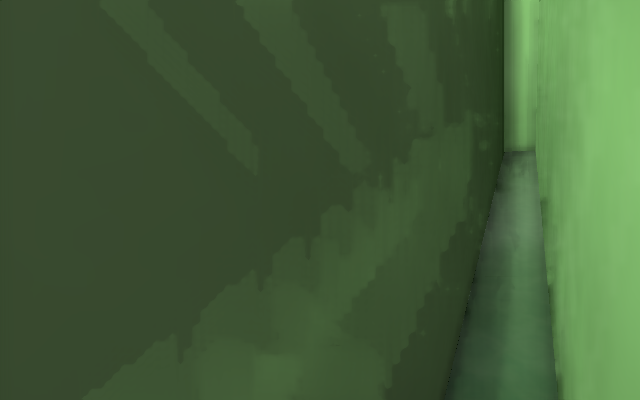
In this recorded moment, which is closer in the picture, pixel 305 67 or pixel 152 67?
pixel 152 67

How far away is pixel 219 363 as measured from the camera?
0.15m

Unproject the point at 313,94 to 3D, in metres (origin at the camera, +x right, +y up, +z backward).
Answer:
(-0.004, 0.058, -0.214)

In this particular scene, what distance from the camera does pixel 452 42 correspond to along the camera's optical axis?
0.61m

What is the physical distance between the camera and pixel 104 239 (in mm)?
109

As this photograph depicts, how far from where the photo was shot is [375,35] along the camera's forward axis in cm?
30.0

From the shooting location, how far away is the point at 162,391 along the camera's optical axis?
127 millimetres

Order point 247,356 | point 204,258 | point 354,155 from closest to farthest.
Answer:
point 204,258 → point 247,356 → point 354,155

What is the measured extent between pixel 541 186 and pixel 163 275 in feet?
4.42

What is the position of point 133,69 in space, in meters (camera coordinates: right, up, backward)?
(-0.056, 0.039, -0.116)

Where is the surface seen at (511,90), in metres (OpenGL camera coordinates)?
(0.996, 0.569, -2.016)

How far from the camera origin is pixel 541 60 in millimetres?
1402

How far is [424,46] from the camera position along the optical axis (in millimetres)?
443

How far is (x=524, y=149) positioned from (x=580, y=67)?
1.90 m

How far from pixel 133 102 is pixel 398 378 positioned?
1.137 feet

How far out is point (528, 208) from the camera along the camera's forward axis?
1.28 meters

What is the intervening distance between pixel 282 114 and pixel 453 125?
1.659ft

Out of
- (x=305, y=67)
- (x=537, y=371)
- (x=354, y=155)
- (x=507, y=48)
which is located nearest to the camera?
(x=305, y=67)

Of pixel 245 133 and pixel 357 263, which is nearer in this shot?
pixel 245 133

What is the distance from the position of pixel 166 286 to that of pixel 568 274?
0.47m

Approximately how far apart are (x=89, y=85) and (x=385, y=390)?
1.061 feet

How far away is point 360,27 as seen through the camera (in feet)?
0.90

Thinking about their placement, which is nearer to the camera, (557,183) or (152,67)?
(152,67)
